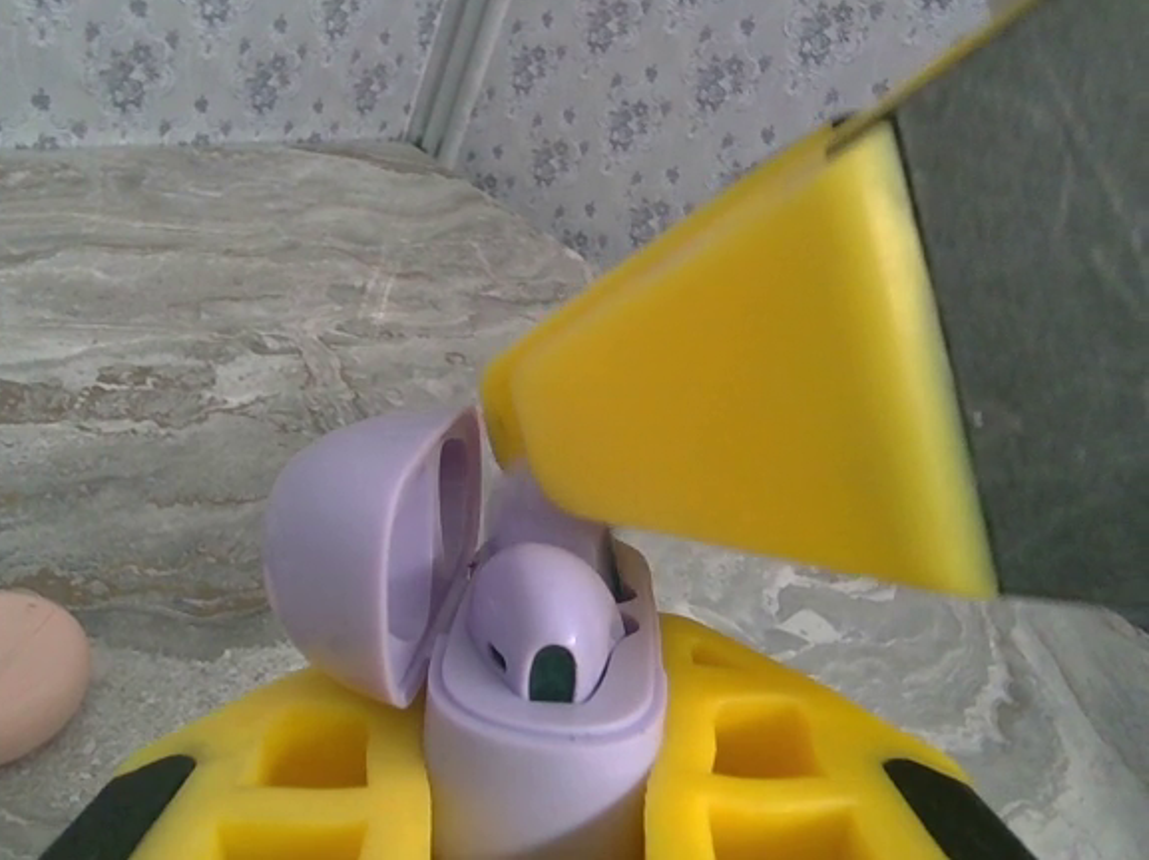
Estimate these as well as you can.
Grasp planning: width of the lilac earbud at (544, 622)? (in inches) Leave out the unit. 0.5
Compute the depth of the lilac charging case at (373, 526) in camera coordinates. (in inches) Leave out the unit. 2.4
